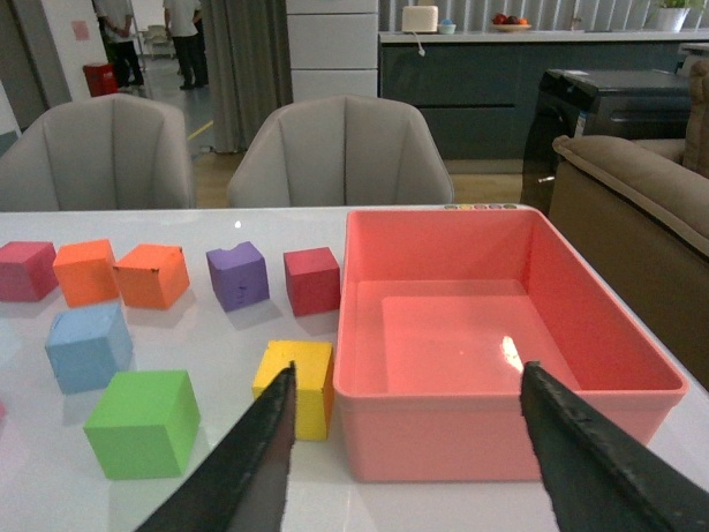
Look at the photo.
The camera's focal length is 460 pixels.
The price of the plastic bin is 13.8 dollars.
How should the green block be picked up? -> Grip it gently by two opposite sides
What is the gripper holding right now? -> Nothing, it looks empty
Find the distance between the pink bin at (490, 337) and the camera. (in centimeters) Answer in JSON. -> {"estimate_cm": 52.4}
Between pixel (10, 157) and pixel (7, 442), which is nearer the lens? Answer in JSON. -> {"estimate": "pixel (7, 442)"}
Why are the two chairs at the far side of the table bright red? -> They aren't red; they're grey
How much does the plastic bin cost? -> The plastic bin costs 13.8 dollars.
